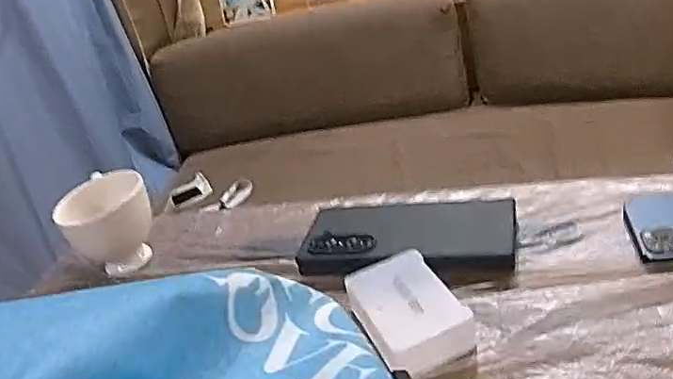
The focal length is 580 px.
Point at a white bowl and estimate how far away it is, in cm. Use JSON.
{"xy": [104, 217], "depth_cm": 47.8}
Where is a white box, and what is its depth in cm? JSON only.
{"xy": [408, 311], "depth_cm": 34.0}
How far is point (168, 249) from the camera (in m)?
0.545
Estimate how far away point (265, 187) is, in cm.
162.1
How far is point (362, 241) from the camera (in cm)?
42.9
